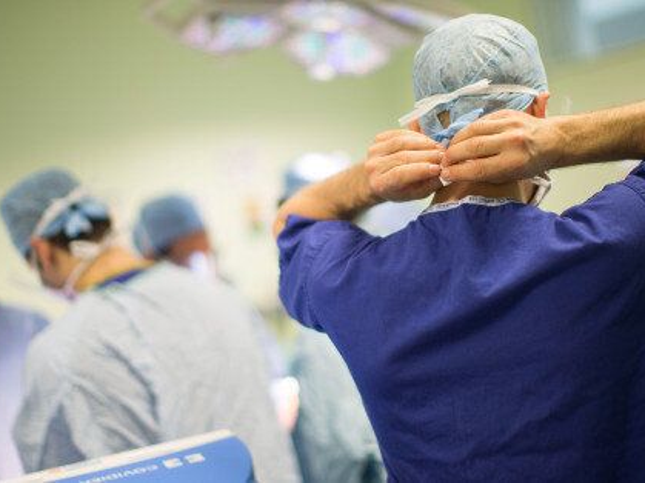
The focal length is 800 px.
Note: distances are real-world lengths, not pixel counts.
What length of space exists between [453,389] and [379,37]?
81.2 inches

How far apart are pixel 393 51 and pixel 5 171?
4.74 ft

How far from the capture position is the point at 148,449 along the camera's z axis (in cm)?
165

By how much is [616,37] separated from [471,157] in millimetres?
3197

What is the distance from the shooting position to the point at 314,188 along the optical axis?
1.43m

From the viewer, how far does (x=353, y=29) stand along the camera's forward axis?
117 inches

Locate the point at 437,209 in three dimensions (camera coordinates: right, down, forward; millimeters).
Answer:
(172, -47, 1192)

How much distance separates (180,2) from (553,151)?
6.02 feet

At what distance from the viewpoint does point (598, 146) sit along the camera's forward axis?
109 cm

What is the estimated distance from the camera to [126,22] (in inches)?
99.0

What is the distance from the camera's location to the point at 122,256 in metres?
2.20

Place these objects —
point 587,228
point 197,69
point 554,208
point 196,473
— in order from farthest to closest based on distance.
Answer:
1. point 197,69
2. point 554,208
3. point 196,473
4. point 587,228

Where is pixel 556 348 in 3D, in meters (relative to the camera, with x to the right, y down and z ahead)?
(0.31, 0.14, 1.06)

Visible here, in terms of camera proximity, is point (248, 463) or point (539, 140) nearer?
point (539, 140)

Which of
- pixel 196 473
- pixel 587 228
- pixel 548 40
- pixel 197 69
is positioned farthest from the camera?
pixel 548 40

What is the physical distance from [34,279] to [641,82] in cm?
258

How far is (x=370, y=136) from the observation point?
2876 mm

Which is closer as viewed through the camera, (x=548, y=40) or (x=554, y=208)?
(x=554, y=208)

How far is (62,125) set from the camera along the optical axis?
2.35m

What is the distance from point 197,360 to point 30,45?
1.03 m

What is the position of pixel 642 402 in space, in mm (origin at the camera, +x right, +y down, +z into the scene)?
(437, 220, 1086)

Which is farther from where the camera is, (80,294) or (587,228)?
(80,294)

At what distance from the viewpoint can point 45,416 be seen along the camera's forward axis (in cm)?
199
